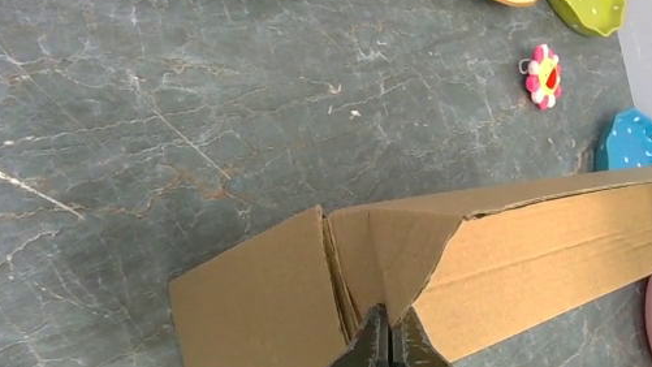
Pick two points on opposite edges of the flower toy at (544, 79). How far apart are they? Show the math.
Real span ≈ 6.1 cm
Edge pixels: (534, 53), (554, 104)
Span in pixels = sqrt((554 - 534)^2 + (104 - 53)^2) = 55 px
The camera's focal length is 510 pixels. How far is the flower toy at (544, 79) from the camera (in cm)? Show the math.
Depth = focal length * real span / span in pixels = 510 * 6.1 / 55 = 56.6 cm
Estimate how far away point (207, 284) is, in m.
0.243
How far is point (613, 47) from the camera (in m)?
0.711
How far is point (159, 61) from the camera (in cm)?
31.5
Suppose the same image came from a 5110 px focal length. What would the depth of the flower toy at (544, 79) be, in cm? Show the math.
Depth = focal length * real span / span in pixels = 5110 * 6.1 / 55 = 566.7 cm
